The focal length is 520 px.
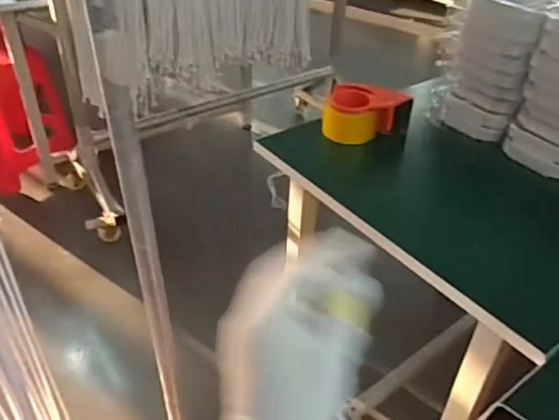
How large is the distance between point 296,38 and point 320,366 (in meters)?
1.860

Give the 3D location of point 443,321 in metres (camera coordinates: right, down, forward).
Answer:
(0.442, 0.299, 1.405)

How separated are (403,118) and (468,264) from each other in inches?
12.23

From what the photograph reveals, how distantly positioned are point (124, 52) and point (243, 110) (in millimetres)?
977

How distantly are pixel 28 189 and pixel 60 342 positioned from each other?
67.4cm

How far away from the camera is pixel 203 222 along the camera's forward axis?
266.0cm

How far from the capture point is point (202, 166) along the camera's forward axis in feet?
8.559

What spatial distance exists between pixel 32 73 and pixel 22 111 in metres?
0.156

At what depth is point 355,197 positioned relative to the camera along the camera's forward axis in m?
1.069

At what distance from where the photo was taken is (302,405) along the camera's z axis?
27.6cm

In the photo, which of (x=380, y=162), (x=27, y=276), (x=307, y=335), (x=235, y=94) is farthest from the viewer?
(x=235, y=94)

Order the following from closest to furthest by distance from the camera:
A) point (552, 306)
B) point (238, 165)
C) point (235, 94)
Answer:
1. point (552, 306)
2. point (235, 94)
3. point (238, 165)

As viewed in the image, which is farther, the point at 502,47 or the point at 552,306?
the point at 502,47

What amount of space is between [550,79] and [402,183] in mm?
314

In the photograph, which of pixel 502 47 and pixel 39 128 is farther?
pixel 39 128

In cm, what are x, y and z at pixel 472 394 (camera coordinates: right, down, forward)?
(29.2, 27.8, 79.0)

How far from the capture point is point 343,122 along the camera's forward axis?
3.192 ft

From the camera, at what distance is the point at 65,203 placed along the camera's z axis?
6.927 feet

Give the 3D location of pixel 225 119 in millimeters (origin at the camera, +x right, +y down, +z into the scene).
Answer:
(-262, -442, 2550)

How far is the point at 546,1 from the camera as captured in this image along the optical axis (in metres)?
0.847

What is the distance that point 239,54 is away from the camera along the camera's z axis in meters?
1.895

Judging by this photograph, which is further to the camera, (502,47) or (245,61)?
(245,61)

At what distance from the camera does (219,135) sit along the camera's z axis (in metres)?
2.572
